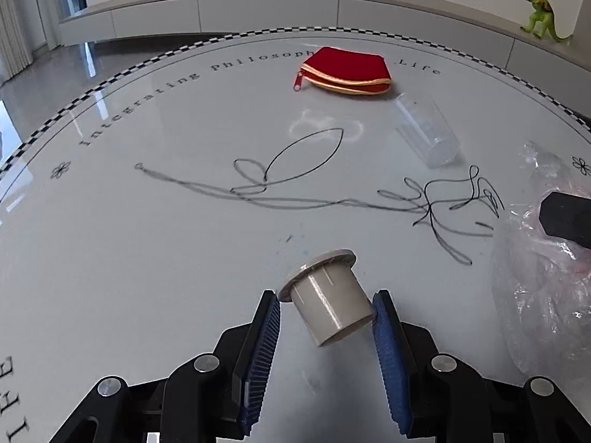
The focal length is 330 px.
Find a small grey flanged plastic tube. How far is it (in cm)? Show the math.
Pixel: (329, 307)
Edge pixels: (308, 263), (351, 333)
Apparent size = √((351 − 308)² + (333 − 263)²) = 82 px
Real size ≈ 2.7 cm
Distance from the camera = focal length × real size / apparent size = 330 × 2.7 / 82 = 10.9 cm
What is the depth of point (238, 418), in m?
0.062
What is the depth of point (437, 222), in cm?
20.8
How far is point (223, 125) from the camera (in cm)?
26.9
